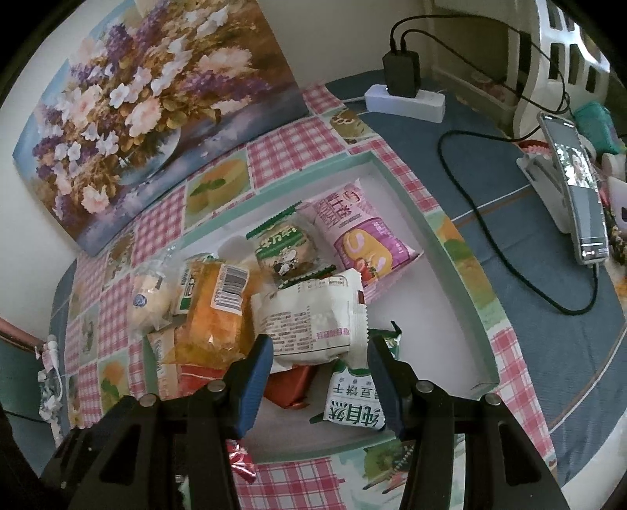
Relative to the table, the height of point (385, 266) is 0.030m.
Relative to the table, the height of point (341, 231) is 0.038m.
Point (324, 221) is 0.034m above the table.
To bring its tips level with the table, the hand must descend 0.056m.
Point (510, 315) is 0.000m above the table.
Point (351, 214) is 0.040m above the table.
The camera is 0.184m above the table.
